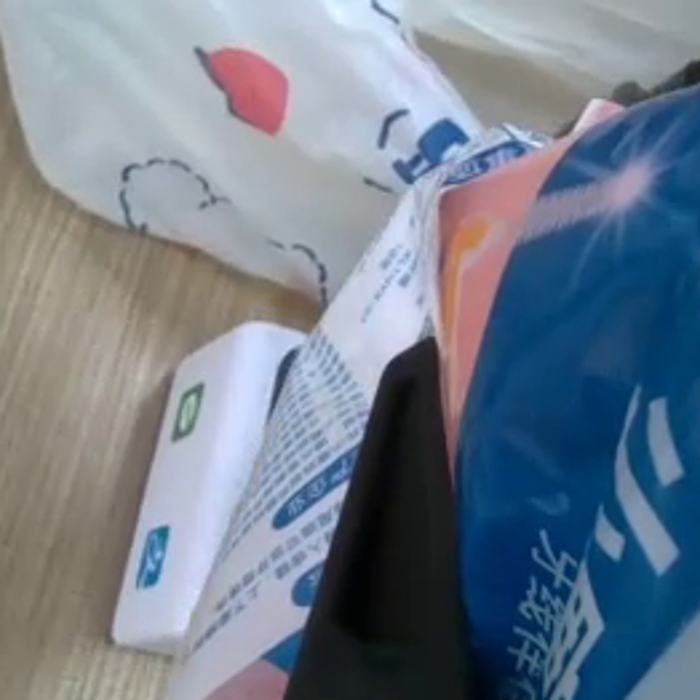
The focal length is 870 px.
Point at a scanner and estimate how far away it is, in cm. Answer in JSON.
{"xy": [199, 479], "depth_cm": 22.7}
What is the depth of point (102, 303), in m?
0.27
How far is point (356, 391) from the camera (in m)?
0.13
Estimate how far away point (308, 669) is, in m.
0.07
